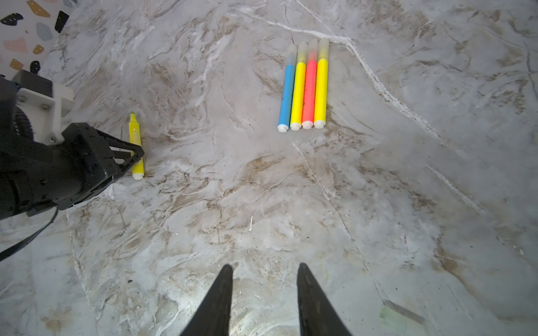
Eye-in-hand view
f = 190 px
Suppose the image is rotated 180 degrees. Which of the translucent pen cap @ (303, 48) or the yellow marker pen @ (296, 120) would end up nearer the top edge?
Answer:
The yellow marker pen
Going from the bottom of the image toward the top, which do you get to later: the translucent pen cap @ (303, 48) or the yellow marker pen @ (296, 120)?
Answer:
The translucent pen cap
